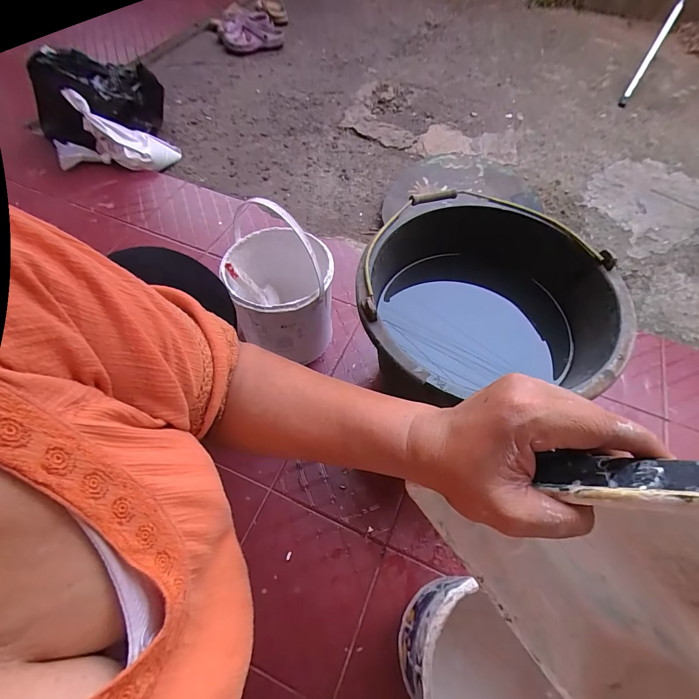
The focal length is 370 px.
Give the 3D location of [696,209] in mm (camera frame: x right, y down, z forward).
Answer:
(958, -386, 1008)

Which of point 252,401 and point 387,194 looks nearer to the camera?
point 252,401

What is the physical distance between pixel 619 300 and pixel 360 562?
1.626ft

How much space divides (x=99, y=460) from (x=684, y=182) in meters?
1.510

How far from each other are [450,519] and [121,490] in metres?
0.244

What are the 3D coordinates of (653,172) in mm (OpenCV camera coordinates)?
(901, -523, 1083)

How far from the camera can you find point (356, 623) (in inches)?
19.50

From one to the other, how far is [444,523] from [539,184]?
3.456 feet

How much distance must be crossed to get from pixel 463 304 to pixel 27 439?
61.5 cm

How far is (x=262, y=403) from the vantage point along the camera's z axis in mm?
287

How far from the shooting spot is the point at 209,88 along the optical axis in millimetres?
1146

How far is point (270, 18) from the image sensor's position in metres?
1.193

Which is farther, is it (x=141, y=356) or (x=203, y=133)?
(x=203, y=133)

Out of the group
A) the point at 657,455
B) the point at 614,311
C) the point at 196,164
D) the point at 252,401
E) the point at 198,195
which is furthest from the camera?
the point at 196,164

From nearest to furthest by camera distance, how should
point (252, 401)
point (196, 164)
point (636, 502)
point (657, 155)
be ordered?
1. point (636, 502)
2. point (252, 401)
3. point (196, 164)
4. point (657, 155)

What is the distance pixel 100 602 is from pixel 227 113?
1254 millimetres

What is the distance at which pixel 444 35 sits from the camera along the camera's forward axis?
137.7 cm

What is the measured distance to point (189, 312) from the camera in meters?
0.291

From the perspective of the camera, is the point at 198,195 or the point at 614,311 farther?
the point at 198,195

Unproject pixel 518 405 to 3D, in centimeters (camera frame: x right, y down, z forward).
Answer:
(8.7, 2.9, 18.9)

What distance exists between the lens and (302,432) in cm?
26.9

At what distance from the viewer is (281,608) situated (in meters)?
0.502

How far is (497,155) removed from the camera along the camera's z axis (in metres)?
1.106
